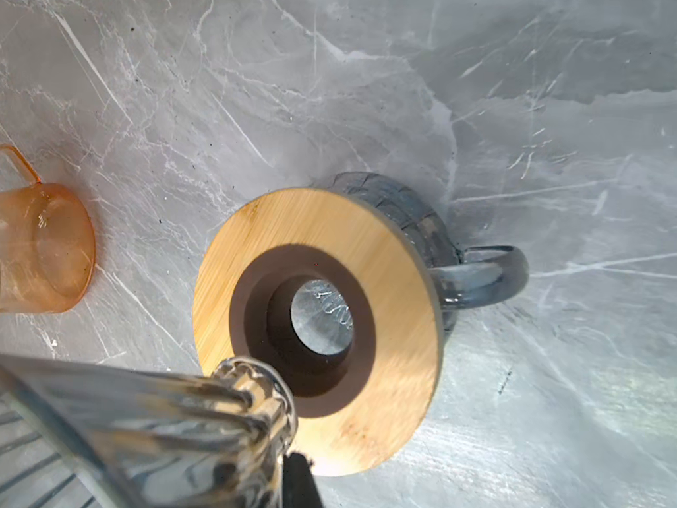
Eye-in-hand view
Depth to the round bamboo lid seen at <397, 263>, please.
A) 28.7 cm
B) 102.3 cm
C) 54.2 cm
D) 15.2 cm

D

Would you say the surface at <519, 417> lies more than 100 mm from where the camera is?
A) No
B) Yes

B

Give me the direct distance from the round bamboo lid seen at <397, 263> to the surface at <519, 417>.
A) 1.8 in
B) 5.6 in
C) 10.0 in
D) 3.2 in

B

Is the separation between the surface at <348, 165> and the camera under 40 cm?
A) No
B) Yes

B

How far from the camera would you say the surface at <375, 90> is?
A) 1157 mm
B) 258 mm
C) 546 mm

B

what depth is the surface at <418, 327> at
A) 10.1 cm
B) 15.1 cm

B

